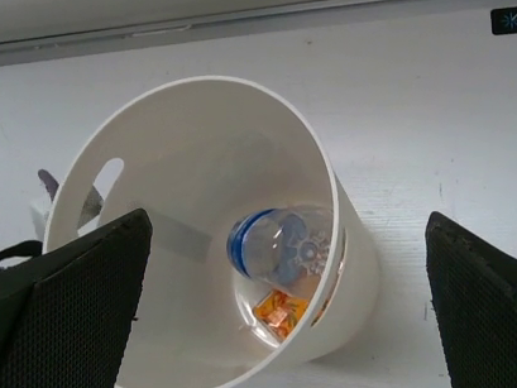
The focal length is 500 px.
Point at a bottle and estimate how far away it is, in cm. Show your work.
Pixel: (277, 248)
Edge pixels: (266, 281), (291, 207)
Span in pixels = √((291 − 266)² + (281 − 207)²) = 78 px
Physical span ≈ 6.5 cm
Distance = focal length × physical span ÷ span in pixels = 500 × 6.5 ÷ 78 = 41.7 cm
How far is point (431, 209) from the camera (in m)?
0.492
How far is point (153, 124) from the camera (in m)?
0.345
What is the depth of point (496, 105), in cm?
50.8
